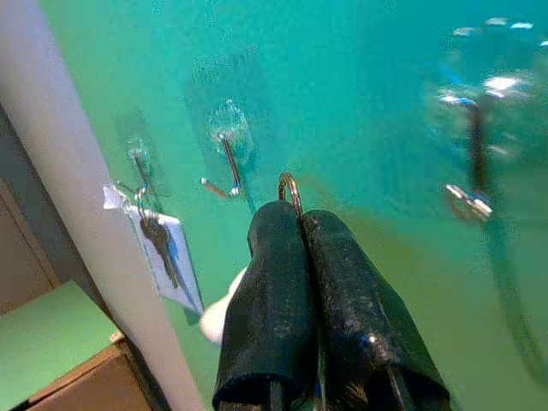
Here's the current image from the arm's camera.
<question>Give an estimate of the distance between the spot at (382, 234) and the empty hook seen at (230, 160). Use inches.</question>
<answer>2.9 inches</answer>
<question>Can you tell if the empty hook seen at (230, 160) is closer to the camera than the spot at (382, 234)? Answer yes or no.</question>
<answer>No</answer>
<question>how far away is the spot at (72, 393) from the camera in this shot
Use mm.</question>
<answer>666 millimeters</answer>
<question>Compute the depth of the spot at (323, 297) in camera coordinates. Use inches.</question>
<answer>2.7 inches</answer>
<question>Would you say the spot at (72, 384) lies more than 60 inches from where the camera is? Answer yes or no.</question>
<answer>No</answer>
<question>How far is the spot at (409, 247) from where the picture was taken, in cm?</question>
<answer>10.1 centimeters</answer>
